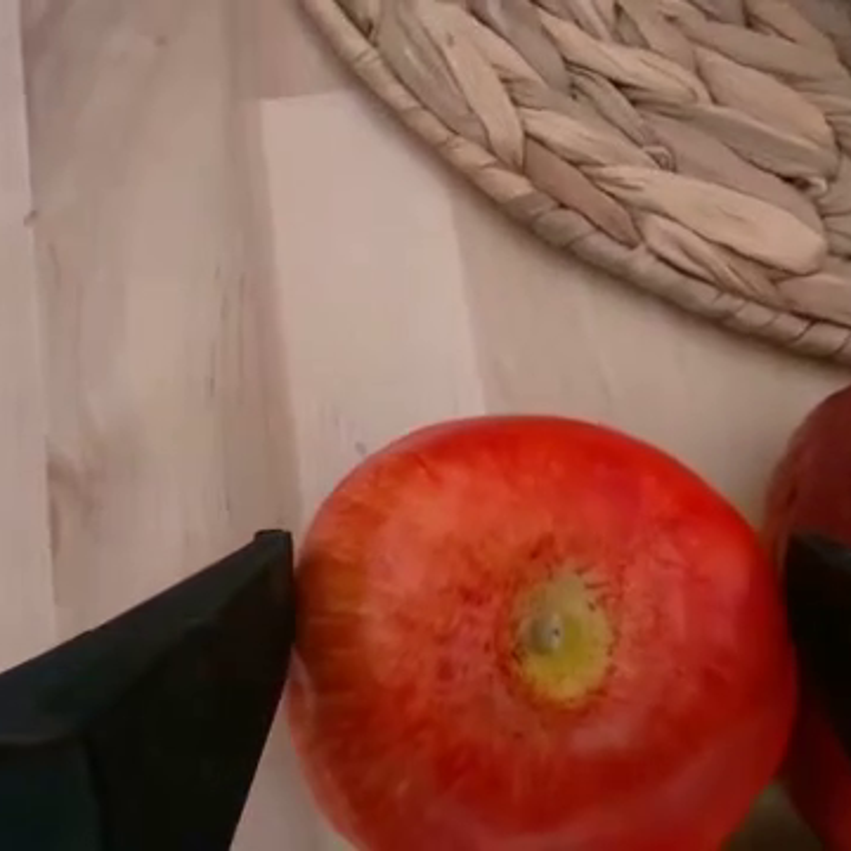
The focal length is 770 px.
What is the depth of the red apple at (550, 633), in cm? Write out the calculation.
Actual span ≈ 6.5 cm
Edge pixels: (299, 633), (785, 633)
Span in pixels = 785 − 299 = 486 px
Distance from the camera = focal length × actual span ÷ span in pixels = 770 × 6.5 ÷ 486 = 10.3 cm
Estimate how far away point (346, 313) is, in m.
0.167
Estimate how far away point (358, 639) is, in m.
0.096
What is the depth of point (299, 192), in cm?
17.2
